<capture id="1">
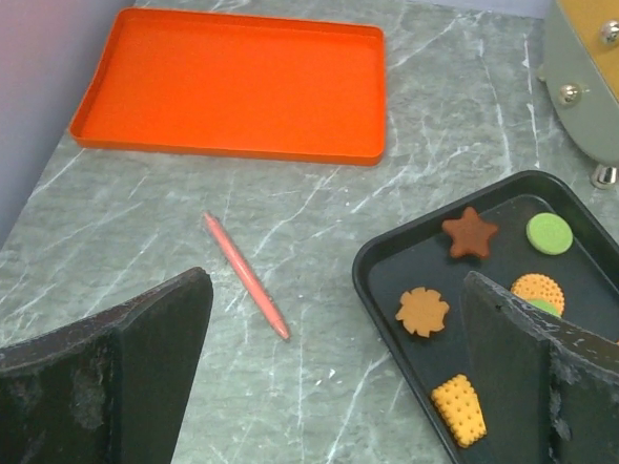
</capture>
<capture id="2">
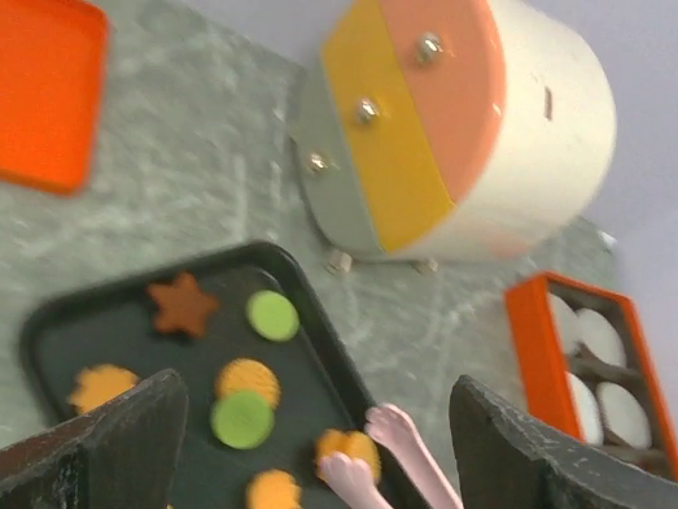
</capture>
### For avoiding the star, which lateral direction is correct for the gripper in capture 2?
Right.

